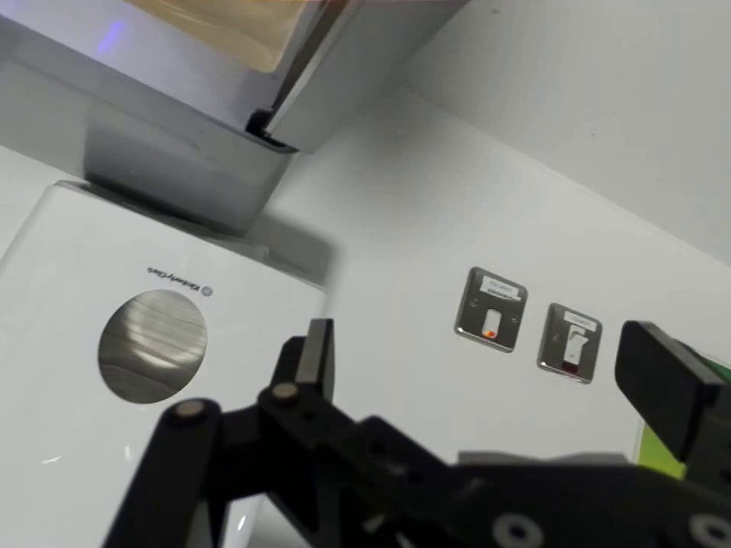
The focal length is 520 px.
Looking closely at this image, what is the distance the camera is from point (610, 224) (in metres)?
0.72

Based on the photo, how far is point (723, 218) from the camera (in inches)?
26.36

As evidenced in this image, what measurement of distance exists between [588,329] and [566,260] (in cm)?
9.5

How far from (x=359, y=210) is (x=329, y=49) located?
1.378 feet

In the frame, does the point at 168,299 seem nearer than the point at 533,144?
Yes

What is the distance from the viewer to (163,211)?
0.50 m

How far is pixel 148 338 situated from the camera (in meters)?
0.39

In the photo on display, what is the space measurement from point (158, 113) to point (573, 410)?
1.949ft

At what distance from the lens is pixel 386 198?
2.019ft

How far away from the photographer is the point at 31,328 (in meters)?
0.37

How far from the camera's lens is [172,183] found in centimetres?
40.6

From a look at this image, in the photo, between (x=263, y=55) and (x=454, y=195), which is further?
(x=454, y=195)

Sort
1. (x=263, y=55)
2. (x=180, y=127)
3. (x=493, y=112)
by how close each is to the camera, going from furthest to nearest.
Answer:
1. (x=493, y=112)
2. (x=263, y=55)
3. (x=180, y=127)

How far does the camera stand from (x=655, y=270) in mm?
738

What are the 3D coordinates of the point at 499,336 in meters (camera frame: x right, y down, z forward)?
(0.166, 0.077, 0.641)

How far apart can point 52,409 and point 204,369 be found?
0.10 meters

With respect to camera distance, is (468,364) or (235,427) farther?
(468,364)

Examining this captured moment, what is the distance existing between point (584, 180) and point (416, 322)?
30.8 cm

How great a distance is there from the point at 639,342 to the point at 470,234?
0.51 m

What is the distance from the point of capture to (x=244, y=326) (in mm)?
416

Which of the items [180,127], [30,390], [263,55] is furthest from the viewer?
[263,55]

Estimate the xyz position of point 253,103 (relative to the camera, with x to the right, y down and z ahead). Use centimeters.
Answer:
(-6.0, -9.2, 28.0)

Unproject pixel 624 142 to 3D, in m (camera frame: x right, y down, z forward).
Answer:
(0.294, -0.150, 0.590)
